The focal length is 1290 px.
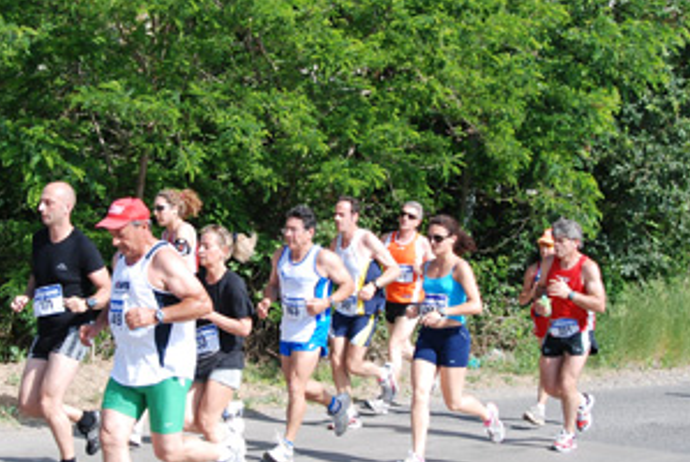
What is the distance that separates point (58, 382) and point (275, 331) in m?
7.87

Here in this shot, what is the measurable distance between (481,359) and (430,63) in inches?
161

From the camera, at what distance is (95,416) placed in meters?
8.77

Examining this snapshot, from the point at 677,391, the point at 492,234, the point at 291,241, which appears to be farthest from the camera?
the point at 492,234

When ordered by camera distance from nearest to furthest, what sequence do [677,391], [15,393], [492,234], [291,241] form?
[291,241] → [15,393] → [677,391] → [492,234]

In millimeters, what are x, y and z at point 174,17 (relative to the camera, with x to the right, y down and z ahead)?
(-1608, -2009, 12119)

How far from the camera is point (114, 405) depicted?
648 centimetres

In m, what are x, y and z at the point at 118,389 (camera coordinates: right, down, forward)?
(-1.15, 0.80, 6.53)

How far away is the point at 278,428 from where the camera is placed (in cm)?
1085

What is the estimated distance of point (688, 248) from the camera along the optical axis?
2029 cm

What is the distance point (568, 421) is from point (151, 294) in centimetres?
475

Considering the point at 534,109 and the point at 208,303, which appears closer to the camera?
the point at 208,303

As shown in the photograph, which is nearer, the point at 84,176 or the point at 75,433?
the point at 75,433

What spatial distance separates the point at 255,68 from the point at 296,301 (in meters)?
4.45

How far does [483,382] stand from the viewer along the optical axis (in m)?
14.7

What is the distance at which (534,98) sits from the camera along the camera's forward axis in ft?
53.2

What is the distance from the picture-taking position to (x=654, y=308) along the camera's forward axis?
17806 millimetres

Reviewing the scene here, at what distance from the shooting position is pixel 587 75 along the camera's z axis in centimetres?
1673

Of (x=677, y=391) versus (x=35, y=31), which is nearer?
(x=35, y=31)

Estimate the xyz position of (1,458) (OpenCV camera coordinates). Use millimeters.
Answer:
(-2401, 1588, 8934)

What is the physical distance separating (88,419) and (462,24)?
733 cm

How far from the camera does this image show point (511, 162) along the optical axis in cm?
1585

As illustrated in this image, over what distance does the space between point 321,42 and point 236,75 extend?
923 millimetres
